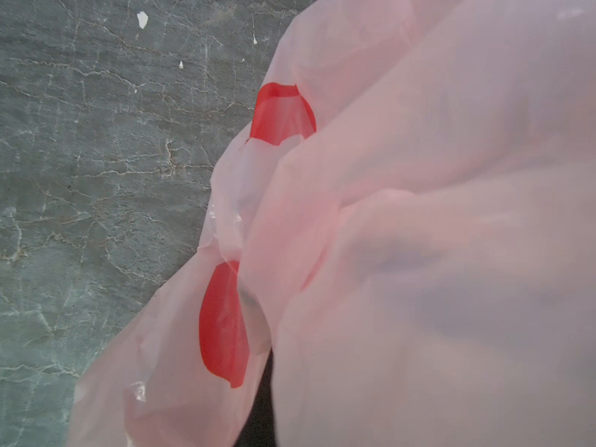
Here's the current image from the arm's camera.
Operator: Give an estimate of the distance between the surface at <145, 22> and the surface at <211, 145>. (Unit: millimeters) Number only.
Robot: 83
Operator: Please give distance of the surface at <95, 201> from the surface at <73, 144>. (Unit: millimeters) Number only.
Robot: 33
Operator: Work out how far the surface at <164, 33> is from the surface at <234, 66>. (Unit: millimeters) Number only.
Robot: 47
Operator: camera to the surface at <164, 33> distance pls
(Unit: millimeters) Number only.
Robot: 154
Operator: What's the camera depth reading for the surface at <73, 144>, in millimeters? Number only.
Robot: 139
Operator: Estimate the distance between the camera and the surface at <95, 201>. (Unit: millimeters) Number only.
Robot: 141
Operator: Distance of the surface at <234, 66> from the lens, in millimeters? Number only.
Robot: 166
